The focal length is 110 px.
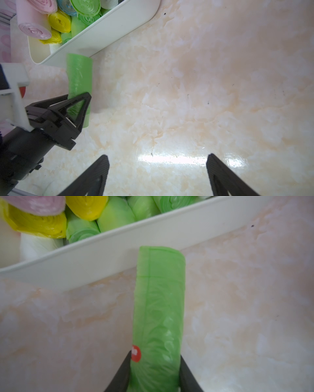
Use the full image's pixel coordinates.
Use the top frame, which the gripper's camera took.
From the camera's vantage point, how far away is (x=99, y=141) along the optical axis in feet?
0.991

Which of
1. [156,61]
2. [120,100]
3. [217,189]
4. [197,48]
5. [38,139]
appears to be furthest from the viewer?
[120,100]

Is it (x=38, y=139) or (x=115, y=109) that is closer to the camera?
(x=38, y=139)

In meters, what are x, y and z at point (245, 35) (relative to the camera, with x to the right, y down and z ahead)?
(0.153, -0.101, 0.187)

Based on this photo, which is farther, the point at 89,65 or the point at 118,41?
the point at 118,41

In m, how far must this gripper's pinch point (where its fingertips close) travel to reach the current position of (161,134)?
0.146

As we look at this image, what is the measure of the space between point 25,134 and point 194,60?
290 mm

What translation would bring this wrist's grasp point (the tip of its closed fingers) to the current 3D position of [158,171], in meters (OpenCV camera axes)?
(0.006, 0.098, 0.145)

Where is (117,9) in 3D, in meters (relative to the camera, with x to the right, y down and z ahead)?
(-0.065, -0.142, 0.188)

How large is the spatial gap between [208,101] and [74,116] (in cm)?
25.6

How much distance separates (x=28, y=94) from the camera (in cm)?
44.4

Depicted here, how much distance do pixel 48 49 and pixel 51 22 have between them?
0.316 feet

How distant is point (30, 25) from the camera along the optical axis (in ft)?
0.748

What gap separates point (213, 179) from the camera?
8.4 cm

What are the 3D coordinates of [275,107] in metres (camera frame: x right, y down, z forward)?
(0.189, 0.014, 0.172)

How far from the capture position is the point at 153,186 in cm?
24.4

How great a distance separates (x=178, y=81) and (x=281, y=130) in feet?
0.581

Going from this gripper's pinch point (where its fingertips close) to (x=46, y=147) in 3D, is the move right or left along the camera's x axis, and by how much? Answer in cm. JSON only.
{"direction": "left", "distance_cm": 16.3}

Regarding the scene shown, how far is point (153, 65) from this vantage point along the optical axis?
246 millimetres

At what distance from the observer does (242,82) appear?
18.7 cm

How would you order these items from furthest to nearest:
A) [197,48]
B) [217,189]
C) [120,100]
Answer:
[120,100], [197,48], [217,189]

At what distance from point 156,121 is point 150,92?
0.200 ft

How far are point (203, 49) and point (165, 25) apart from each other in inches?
3.77

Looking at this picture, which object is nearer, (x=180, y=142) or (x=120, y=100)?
(x=180, y=142)

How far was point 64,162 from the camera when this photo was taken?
0.356 metres

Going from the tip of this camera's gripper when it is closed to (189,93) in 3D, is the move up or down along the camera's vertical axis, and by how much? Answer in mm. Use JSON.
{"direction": "up", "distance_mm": 60}

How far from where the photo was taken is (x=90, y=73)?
23.4 cm
